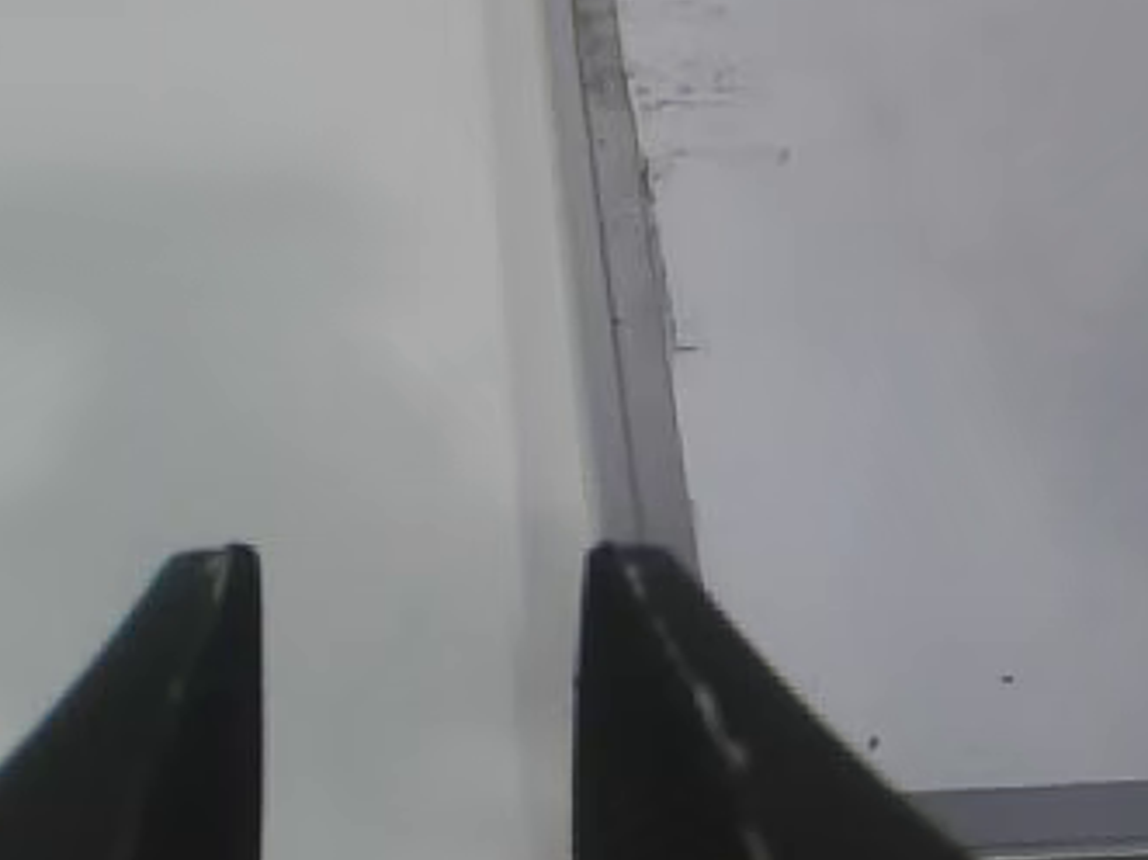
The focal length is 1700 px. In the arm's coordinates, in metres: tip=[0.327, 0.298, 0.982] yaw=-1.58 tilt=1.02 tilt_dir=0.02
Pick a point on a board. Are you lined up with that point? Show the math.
Board: at (1076, 136)
Going straight down, the gripper lands: below the picture
Error right in the picture ≈ 0.146 m
Error up in the picture ≈ 0.208 m
Picture right, in the arm's axes = (cos(yaw), sin(yaw)) = (cos(-1.58), sin(-1.58)) = (-0.009, -1.000)
Picture up, in the arm's axes = (-sin(yaw), cos(yaw)) = (1.000, -0.009)
Move = error right × picture right + error up × picture up = 0.146 × (-0.009, -1.000) + 0.208 × (1.000, -0.009) = (0.207, -0.148) m
New position = tip + move = (0.327, 0.298) + (0.207, -0.148) = (0.534, 0.150) m
Length of the move = √(0.207² + (-0.148)²) = 0.254 m
Lined up (within 0.02 m)? 0.254 ≥ 0.02, so no
